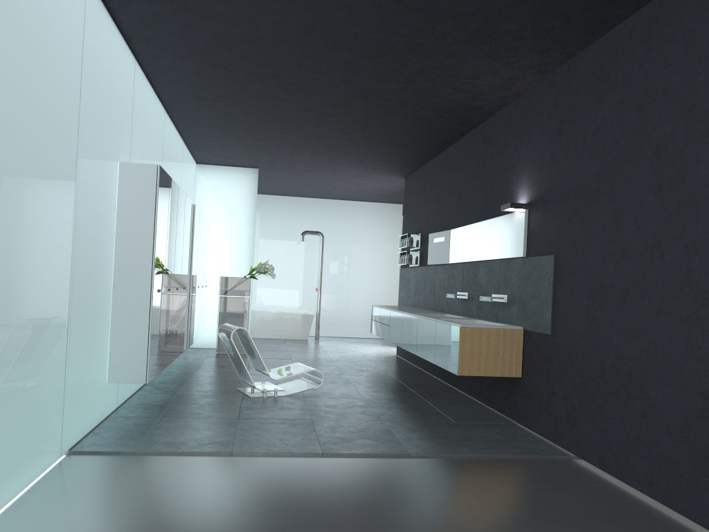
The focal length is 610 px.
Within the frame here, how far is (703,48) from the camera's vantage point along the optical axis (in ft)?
13.7

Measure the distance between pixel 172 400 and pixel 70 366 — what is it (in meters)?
2.38

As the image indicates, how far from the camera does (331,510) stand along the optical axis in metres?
4.00

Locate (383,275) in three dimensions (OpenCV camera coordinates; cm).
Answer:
(80, -11, 1704)

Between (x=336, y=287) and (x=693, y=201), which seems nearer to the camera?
(x=693, y=201)

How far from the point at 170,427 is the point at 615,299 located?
4.20 meters

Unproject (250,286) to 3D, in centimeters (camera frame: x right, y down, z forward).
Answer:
(-215, 15, 1273)

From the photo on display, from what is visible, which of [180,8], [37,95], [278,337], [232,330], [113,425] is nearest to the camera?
[37,95]

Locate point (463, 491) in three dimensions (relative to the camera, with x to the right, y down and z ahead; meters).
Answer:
(0.80, 1.56, 4.52)

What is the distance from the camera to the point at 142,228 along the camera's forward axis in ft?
20.3

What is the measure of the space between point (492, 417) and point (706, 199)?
380cm

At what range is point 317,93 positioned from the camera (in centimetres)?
754

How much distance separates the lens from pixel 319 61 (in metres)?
6.45

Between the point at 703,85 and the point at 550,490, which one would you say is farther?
the point at 550,490

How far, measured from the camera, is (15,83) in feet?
11.8

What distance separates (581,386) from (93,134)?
4820mm

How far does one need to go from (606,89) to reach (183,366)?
291 inches

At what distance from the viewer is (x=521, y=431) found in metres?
6.47

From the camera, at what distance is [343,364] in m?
11.3

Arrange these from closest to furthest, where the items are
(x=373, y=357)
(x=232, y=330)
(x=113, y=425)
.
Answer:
1. (x=113, y=425)
2. (x=232, y=330)
3. (x=373, y=357)

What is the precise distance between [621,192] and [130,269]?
463 centimetres

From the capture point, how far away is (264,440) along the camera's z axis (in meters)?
5.58

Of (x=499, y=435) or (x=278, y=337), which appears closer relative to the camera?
(x=499, y=435)
